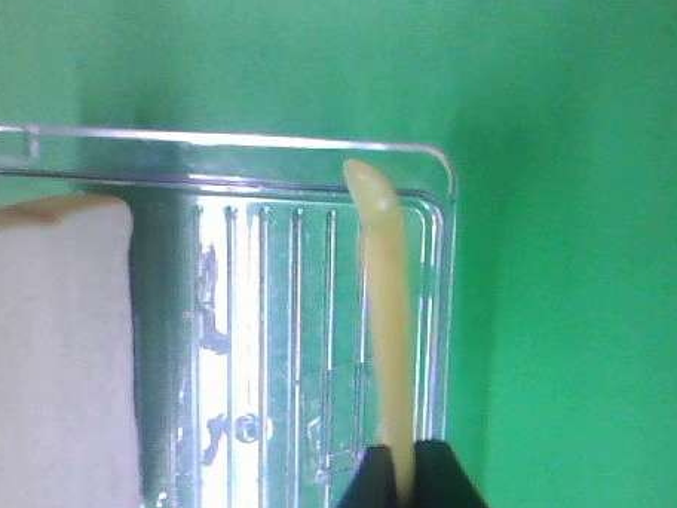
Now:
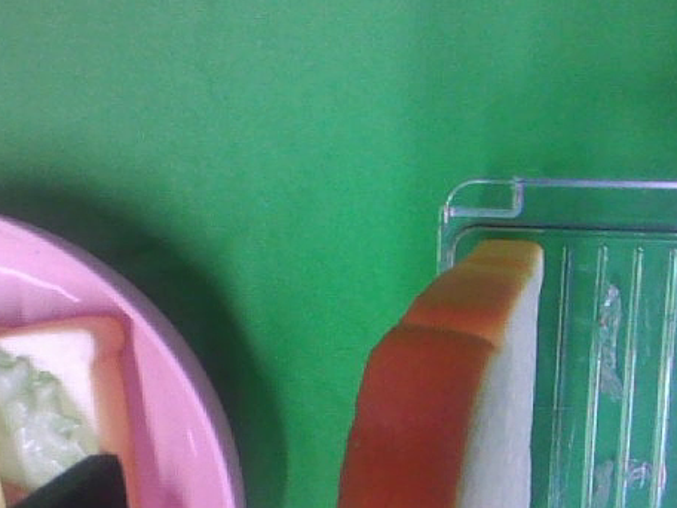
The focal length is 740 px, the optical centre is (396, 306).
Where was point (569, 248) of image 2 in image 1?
[167, 205]
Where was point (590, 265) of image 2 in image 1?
[190, 223]
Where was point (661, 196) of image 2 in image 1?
[251, 156]
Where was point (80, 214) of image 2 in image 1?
out of view
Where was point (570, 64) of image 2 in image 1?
[157, 20]
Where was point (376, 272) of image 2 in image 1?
out of view
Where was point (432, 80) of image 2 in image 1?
[24, 32]
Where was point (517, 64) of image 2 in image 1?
[105, 18]
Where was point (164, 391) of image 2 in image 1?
out of view
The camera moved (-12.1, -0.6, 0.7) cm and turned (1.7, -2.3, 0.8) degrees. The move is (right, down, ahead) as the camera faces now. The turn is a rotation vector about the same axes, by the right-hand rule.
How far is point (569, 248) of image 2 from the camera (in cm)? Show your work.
Same point in image 1: (167, 205)
Lens distortion: small
Corrected for the turn = (167, 205) rotated by (-1.7, 2.3, -0.8) degrees = (199, 231)
Disparity in x = 199 - 569 = -370 px
Pixels from centre = 199 - 396 = -197 px
Depth = (focal length * move right - pixels from centre * move ahead) / disparity = (740 * (-12.1) - (-197) * 0.7) / (-370) = (-8954 - (-137.9)) / (-370) = -8816.1 / (-370) = 23.8 cm
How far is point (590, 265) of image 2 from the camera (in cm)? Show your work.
Same point in image 1: (190, 223)
Lens distortion: small
Corrected for the turn = (190, 223) rotated by (-1.7, 2.3, -0.8) degrees = (221, 249)
Disparity in x = 221 - 590 = -369 px
Pixels from centre = 221 - 396 = -175 px
Depth = (focal length * move right - pixels from centre * move ahead) / disparity = (740 * (-12.1) - (-175) * 0.7) / (-369) = (-8954 - (-122.5)) / (-369) = -8831.5 / (-369) = 23.9 cm
